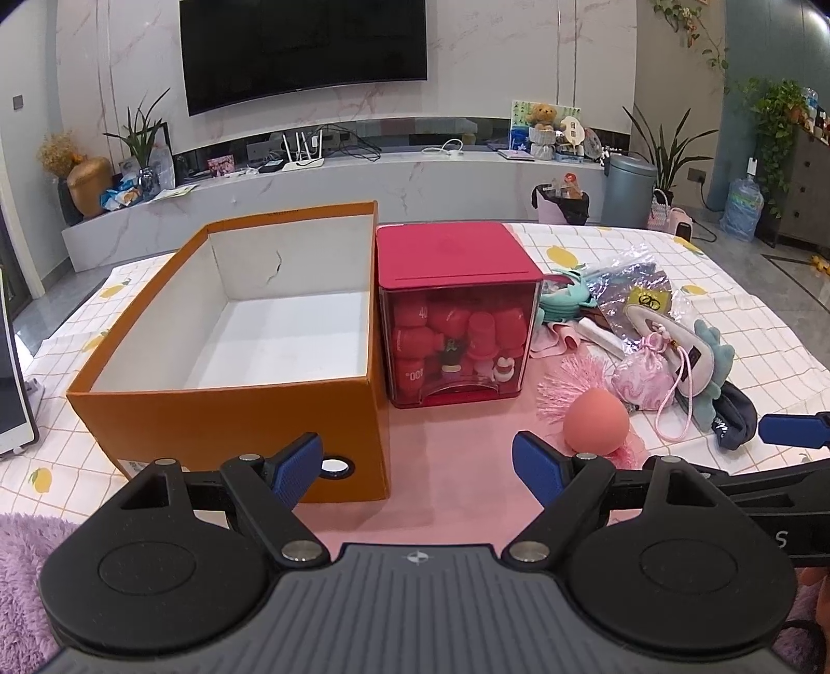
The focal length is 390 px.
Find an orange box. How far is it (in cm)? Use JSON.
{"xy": [252, 342], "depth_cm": 38.7}
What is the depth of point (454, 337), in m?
0.292
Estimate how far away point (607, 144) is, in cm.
173.7
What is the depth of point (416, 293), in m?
0.266
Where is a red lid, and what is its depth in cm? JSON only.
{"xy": [433, 253], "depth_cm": 28.8}
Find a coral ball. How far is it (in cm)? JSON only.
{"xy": [595, 426], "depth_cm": 25.5}
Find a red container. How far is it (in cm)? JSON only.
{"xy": [459, 286], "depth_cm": 25.7}
